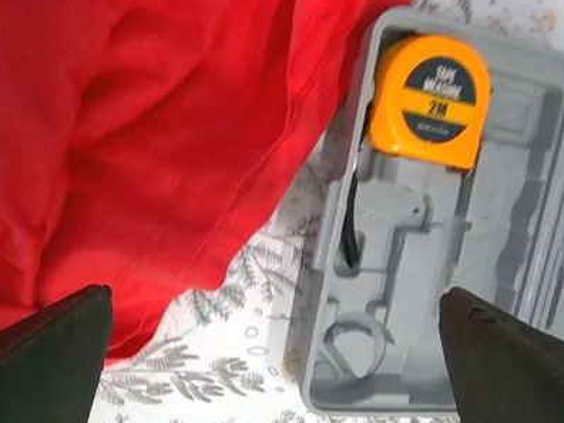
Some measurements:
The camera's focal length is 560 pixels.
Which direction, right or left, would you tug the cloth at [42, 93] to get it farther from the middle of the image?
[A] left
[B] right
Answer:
A
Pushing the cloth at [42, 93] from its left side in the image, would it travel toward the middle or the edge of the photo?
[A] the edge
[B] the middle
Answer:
B
